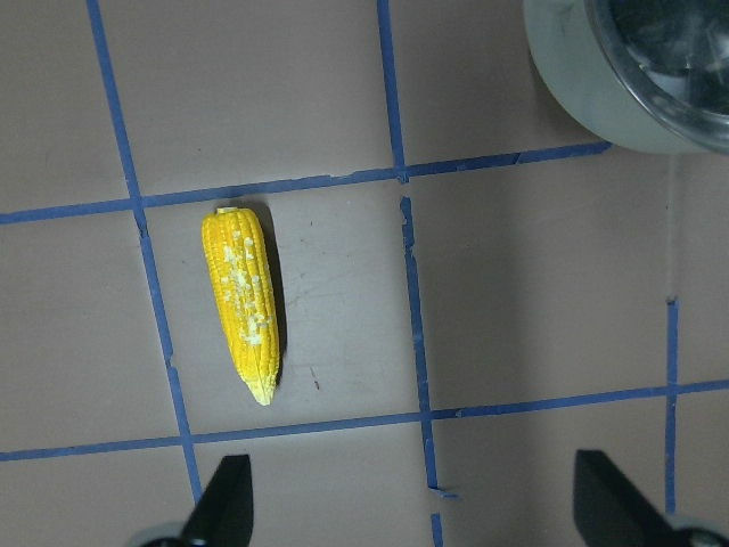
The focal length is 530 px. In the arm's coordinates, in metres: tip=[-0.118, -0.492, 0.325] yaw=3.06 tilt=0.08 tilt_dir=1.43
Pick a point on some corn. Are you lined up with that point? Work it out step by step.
Corn: pixel (234, 245)
Spot straight below the gripper: (384, 270)
Error right in the image ≈ -0.124 m
Error up in the image ≈ 0.032 m
Image right, in the arm's axes = (cos(yaw), sin(yaw)) = (cos(3.06), sin(3.06)) = (-0.997, 0.082)
Image up, in the arm's axes = (-sin(yaw), cos(yaw)) = (-0.082, -0.997)
Move = error right · image right + error up · image up = -0.124 · (-0.997, 0.082) + 0.032 · (-0.082, -0.997) = (0.121, -0.042) m
Target = tip + move = (-0.118, -0.492) + (0.121, -0.042) = (0.003, -0.534) m
Length of the move = √(0.121² + (-0.042)²) = 0.128 m
Lined up (within 0.02 m)? 0.128 ≥ 0.02, so no
